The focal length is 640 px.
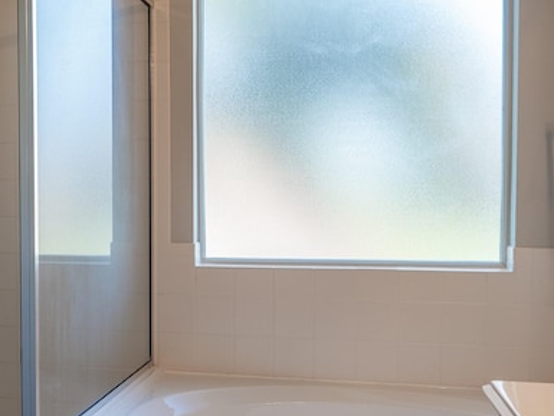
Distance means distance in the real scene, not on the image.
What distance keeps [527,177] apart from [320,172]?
29.1 inches

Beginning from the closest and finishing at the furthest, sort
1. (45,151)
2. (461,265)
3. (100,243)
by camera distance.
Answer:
(45,151)
(100,243)
(461,265)

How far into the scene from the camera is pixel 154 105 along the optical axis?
2.53 metres

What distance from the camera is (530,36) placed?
2.37 meters

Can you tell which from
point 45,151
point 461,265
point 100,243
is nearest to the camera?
point 45,151

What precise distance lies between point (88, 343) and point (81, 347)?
0.16ft

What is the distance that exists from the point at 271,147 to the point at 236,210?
0.95ft

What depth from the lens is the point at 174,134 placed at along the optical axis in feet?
8.29

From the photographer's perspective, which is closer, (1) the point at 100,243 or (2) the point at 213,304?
(1) the point at 100,243

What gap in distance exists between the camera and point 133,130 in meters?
2.36

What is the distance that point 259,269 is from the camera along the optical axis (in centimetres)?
248

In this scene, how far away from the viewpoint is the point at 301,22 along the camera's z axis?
256cm

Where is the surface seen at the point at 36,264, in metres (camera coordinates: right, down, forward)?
(-0.64, 0.15, 1.65)

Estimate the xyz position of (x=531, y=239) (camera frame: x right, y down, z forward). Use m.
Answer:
(0.90, 0.12, 2.39)

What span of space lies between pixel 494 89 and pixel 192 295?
1.38 metres

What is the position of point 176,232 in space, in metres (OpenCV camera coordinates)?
(-0.40, 0.10, 2.53)

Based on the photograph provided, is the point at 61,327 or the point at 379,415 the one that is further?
the point at 379,415

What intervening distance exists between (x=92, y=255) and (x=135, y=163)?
0.48 meters

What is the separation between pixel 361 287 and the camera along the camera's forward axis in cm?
245

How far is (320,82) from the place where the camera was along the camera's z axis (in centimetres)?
254

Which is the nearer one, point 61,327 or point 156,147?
point 61,327

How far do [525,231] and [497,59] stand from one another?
25.2 inches

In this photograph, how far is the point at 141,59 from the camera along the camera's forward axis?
2.44 meters
